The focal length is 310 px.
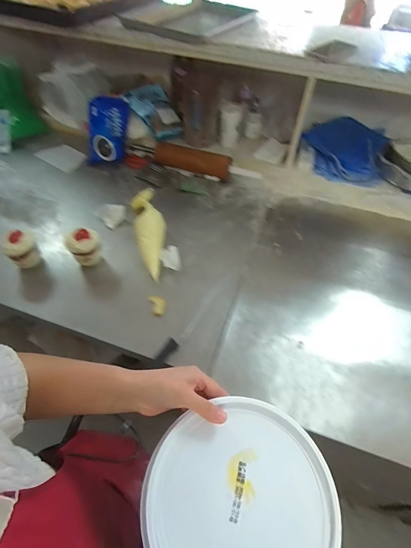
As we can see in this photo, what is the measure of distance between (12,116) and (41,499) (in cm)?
139.1

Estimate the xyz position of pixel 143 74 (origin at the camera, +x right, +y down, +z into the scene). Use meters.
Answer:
(-0.255, -0.819, 1.268)

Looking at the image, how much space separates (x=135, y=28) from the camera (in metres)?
0.978

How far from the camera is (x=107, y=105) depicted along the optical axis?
113.7 centimetres

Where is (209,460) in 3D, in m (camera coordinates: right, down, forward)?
(0.004, 0.208, 0.344)

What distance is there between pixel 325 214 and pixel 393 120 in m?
0.481

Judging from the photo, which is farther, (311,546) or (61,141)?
(61,141)

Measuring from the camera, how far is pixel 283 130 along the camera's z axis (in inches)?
47.94

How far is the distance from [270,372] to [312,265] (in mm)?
377

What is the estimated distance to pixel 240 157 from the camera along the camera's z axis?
3.746 feet

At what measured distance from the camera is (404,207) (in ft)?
3.388

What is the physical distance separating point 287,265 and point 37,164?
3.250 ft

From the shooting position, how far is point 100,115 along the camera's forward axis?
3.813 ft

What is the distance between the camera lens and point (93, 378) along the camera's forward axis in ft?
1.212

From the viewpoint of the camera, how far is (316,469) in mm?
346

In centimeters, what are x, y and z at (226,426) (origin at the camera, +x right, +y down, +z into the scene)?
(2.5, 18.1, 36.6)

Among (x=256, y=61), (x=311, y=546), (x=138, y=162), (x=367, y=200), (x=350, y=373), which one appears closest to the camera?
(x=311, y=546)

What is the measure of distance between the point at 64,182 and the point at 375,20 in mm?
2259

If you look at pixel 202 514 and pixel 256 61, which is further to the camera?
pixel 256 61

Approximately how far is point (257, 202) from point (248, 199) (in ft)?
0.114

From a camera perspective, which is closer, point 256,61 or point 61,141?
point 256,61

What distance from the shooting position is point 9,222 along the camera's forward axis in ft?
3.283

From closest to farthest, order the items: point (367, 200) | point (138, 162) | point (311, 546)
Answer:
1. point (311, 546)
2. point (367, 200)
3. point (138, 162)
